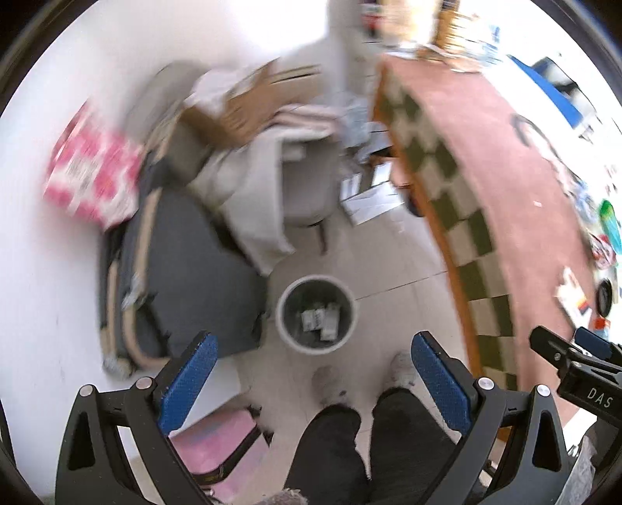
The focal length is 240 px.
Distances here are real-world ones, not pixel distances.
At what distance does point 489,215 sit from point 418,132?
241 mm

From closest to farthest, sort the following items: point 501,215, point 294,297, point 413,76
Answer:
point 501,215
point 413,76
point 294,297

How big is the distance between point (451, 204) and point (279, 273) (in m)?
0.774

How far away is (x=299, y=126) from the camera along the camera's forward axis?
565mm

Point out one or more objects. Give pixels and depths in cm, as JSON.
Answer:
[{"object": "grey folding bed", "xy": [187, 272], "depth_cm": 49.7}, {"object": "round white trash bin", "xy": [316, 315], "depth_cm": 82.0}, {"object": "pink case", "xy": [210, 439], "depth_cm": 53.8}]

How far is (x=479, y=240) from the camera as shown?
0.329 m

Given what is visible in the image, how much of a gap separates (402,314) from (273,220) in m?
0.668

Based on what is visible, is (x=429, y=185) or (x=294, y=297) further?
(x=294, y=297)

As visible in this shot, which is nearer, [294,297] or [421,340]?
[421,340]

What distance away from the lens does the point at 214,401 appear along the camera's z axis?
0.667 meters

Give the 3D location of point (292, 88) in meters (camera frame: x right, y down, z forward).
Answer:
(-0.071, -0.587, 0.660)

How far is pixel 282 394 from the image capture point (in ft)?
2.943

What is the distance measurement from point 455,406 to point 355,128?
0.844 metres

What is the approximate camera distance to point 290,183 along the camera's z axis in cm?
65.5

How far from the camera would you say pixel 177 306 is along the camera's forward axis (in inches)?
18.14

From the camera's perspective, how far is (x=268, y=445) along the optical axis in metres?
0.809

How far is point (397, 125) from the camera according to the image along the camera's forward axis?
48.8cm

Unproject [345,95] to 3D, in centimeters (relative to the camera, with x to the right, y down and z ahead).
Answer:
(11.7, -60.7, 72.2)
